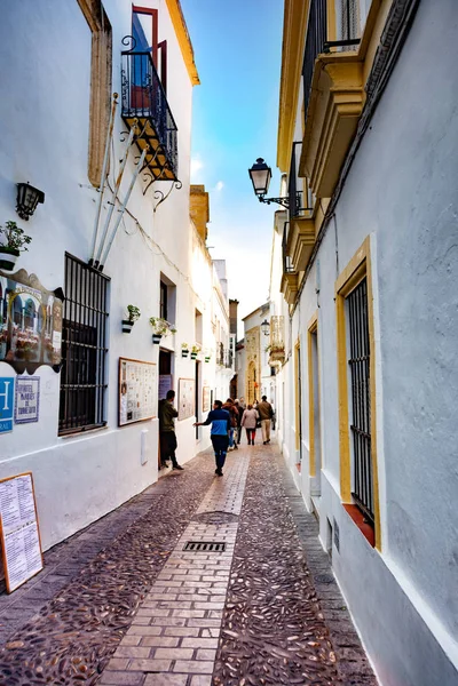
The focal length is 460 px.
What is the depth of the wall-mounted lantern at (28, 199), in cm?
445.3
